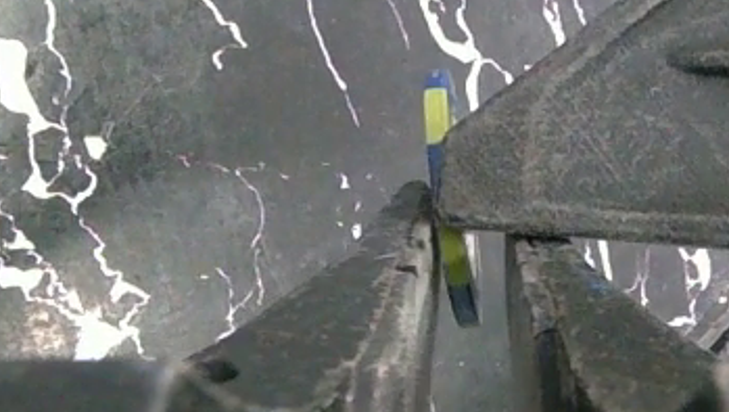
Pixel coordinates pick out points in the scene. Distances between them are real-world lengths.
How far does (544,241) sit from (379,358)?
0.040m

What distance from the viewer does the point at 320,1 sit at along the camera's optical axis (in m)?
0.228

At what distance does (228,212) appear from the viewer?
210 millimetres

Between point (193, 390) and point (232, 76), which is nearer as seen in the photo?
point (193, 390)

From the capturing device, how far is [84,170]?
0.186 metres

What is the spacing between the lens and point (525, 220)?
11.8 centimetres

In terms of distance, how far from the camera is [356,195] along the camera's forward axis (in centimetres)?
23.6

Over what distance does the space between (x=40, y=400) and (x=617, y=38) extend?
0.308 feet

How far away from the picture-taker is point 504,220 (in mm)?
118

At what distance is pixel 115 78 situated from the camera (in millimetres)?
191

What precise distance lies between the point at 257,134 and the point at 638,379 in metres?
0.152

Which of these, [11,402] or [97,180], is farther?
[97,180]

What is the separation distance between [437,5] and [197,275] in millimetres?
107

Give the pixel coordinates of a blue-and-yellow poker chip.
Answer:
[439,126]

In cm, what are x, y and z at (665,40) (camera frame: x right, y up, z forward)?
(3.9, 2.1, 11.3)

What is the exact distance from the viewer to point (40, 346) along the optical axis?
0.593 feet

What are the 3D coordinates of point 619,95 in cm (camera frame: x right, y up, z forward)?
(3.3, 1.4, 11.4)

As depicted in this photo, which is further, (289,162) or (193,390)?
(289,162)
